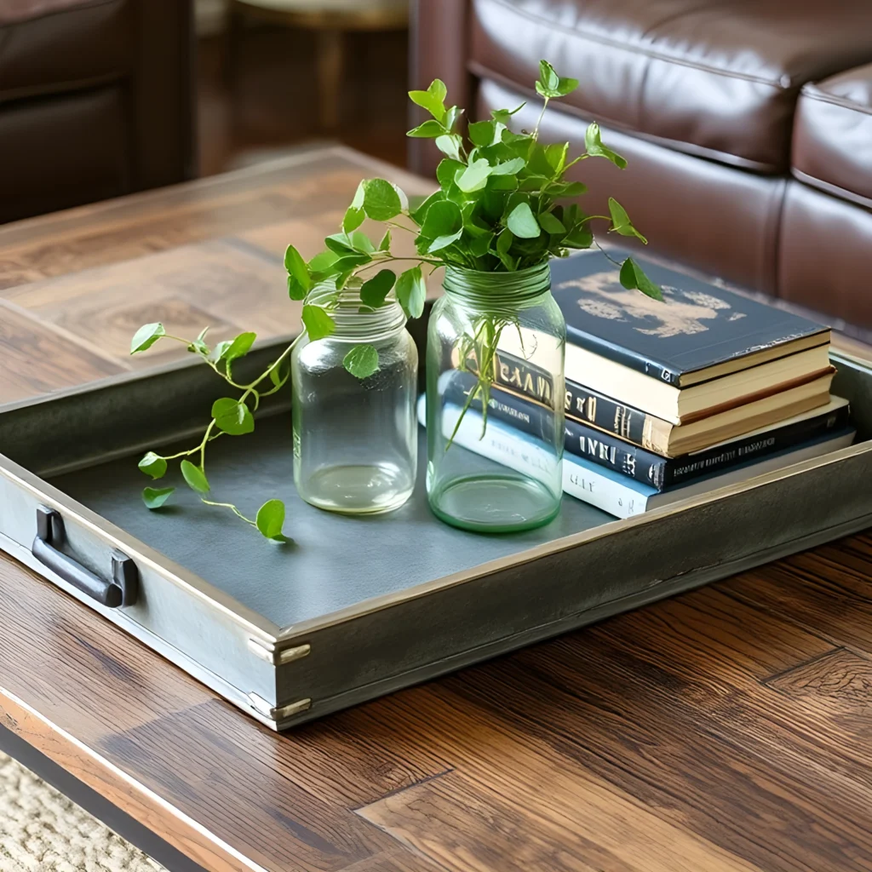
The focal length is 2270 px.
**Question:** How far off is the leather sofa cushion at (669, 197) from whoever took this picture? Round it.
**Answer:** 2.4 meters.

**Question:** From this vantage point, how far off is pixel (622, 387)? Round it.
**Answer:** 1.5 meters.

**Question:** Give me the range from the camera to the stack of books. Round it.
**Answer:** 1.4 meters.

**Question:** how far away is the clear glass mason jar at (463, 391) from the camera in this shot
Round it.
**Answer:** 1.5 meters.

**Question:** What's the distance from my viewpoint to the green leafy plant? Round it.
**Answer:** 1.4 meters.

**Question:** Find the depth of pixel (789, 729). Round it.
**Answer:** 1.3 meters.

